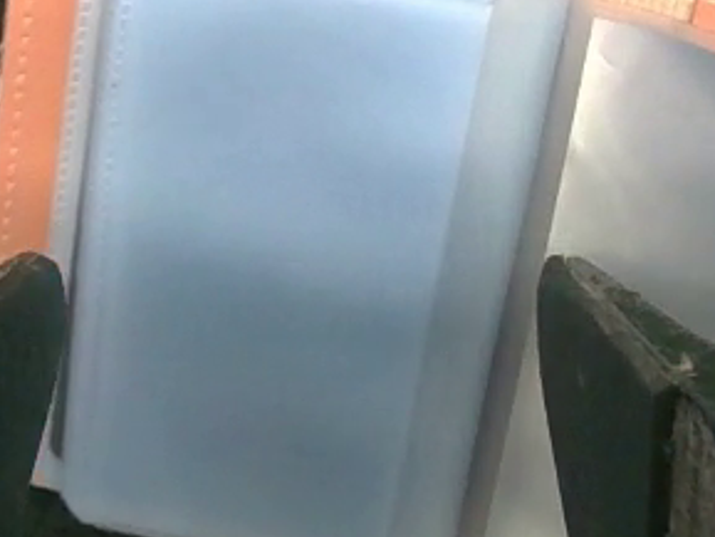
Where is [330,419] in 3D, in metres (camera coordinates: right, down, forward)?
(-0.004, 0.021, 0.155)

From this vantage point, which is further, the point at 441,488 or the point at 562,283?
the point at 441,488

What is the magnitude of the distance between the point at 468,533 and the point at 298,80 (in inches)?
3.00

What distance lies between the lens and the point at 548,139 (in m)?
0.144

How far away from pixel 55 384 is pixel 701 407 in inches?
3.64

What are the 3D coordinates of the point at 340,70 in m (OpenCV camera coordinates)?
(-0.002, -0.026, 0.140)

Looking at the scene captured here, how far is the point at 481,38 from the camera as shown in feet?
0.449

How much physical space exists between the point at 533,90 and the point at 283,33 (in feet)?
0.111

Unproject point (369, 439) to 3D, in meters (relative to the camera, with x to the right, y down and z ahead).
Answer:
(0.002, 0.024, 0.156)

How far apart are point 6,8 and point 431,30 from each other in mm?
72

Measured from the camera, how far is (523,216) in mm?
148

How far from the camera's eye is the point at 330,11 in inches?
5.42

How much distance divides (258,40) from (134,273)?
0.037 m

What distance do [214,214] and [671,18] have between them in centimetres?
6.6

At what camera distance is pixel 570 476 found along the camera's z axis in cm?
13.2

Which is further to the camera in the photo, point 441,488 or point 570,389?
point 441,488

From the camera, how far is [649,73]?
13.8 centimetres

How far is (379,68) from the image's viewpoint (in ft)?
0.457

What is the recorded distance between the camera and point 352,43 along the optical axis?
139 millimetres

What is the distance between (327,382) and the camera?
0.153m
